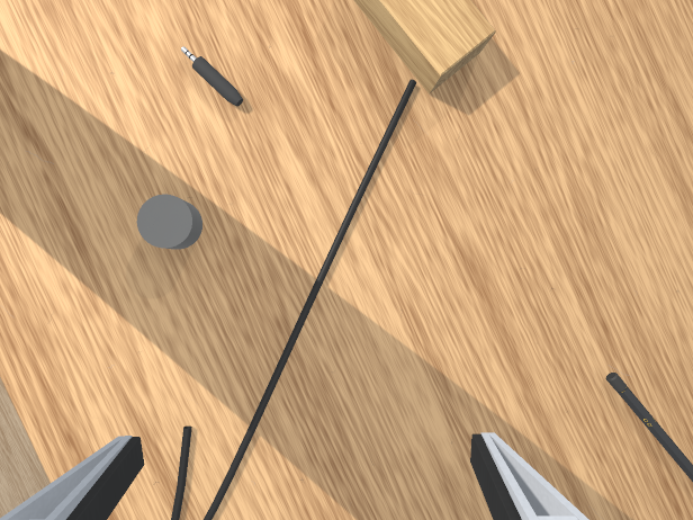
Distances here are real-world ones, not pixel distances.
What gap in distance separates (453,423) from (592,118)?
0.798ft

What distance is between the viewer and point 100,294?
0.904 feet

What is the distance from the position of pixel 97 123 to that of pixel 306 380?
224 mm

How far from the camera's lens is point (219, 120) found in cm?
28.2

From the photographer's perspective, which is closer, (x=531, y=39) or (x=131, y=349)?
(x=131, y=349)

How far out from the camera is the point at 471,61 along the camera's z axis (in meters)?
0.295

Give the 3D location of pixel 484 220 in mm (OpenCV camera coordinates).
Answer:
(98, -28, 295)

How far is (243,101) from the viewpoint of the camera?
0.930ft

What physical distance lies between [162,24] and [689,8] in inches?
15.17

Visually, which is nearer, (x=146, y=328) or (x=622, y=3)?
(x=146, y=328)

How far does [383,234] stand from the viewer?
28.9cm

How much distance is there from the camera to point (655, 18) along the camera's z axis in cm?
30.6

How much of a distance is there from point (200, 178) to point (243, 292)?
8.3 centimetres

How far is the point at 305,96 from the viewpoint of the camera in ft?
0.940

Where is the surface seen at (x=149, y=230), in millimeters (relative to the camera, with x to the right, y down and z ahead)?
(-123, -18, 256)

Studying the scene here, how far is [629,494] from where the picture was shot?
0.300m
